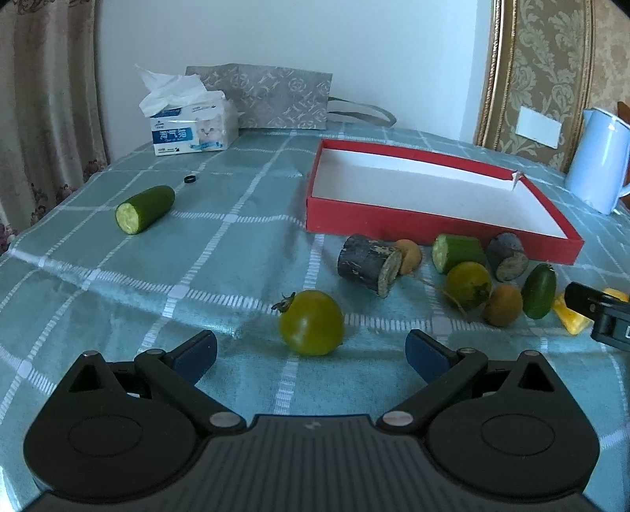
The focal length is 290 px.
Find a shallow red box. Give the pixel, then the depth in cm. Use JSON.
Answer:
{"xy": [393, 224], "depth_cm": 24.5}

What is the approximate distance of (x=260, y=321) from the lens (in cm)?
17.9

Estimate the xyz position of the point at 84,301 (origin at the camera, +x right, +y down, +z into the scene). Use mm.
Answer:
(-178, 30, 177)

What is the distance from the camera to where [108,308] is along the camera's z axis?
0.176 m

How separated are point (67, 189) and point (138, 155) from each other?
594 mm

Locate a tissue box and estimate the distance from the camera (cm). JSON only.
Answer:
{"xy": [189, 126], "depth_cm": 40.3}

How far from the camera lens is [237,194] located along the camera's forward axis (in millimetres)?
316

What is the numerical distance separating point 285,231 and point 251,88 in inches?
15.47

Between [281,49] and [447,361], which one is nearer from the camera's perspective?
[447,361]

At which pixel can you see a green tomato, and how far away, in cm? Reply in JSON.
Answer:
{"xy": [311, 322], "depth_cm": 14.9}

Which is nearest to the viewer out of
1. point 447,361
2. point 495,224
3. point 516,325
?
point 447,361

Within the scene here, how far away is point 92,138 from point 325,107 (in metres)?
0.909

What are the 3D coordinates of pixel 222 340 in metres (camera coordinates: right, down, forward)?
(-0.054, 0.047, 0.166)

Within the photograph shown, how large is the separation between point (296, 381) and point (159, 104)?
0.470 metres

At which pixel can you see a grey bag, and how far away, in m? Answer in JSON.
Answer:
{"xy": [272, 98], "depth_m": 0.502}

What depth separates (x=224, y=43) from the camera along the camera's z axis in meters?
0.675

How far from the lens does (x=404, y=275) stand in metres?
0.223

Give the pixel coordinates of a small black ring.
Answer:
(190,178)

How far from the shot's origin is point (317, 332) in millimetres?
150

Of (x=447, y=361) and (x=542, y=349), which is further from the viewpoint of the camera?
(x=542, y=349)

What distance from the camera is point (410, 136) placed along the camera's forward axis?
58.7cm

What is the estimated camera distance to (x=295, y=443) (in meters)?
0.052
